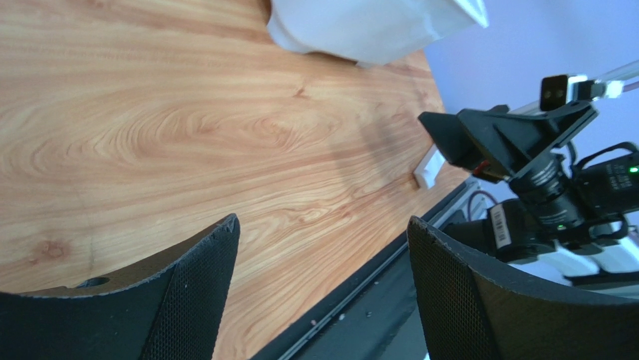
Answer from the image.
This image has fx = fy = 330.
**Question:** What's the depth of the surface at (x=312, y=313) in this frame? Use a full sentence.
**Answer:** Measured from the camera, the surface at (x=312, y=313) is 28.8 cm away.

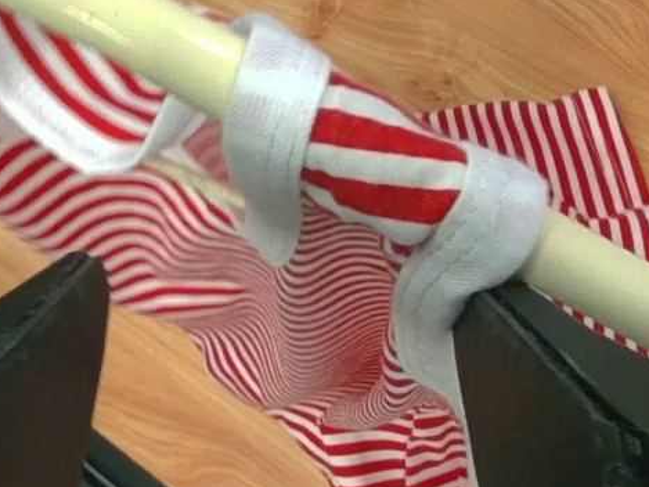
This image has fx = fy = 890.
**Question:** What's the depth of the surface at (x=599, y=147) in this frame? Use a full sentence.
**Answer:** Measured from the camera, the surface at (x=599, y=147) is 47.3 cm away.

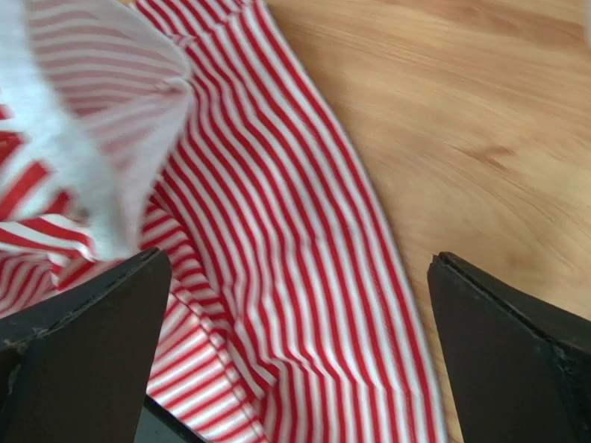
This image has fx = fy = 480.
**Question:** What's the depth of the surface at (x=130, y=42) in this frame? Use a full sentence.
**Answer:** Measured from the camera, the surface at (x=130, y=42) is 21.8 cm away.

